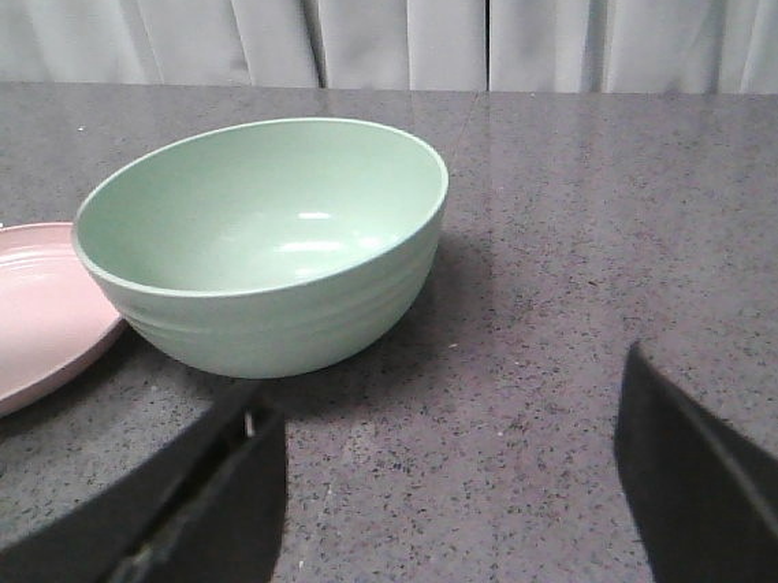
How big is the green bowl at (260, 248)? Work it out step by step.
Real span ≈ 16.7 cm
Edge pixels: (88, 270), (440, 229)
Apparent span = √((440 - 88)² + (270 - 229)²) = 354 px
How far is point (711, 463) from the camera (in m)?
0.082
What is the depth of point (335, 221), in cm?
46.8
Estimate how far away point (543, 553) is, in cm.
28.9
